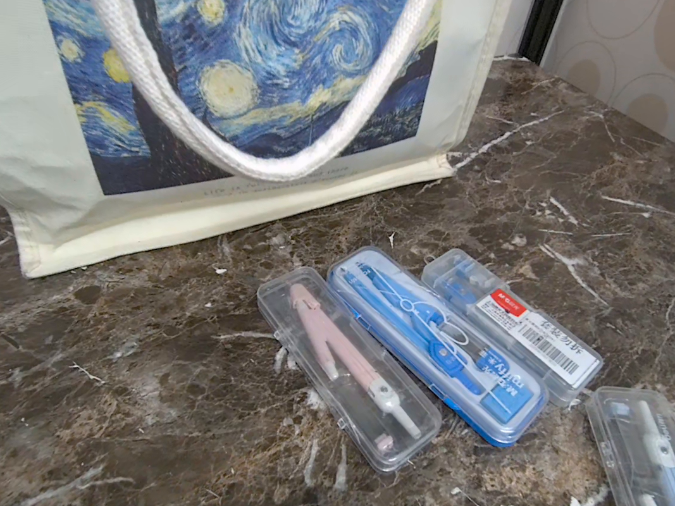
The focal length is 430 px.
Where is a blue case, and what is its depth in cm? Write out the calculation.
Position in the image: (469, 372)
Edges: (347, 258), (529, 425)
Apparent size = sqrt((529 - 347)^2 + (425 - 258)^2) = 247 px
Actual size ≈ 15.6 cm
Distance = focal length * actual size / apparent size = 430 * 15.6 / 247 = 27.2 cm
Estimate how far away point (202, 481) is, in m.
0.215
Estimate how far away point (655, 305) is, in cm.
32.5
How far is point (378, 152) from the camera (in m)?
0.333
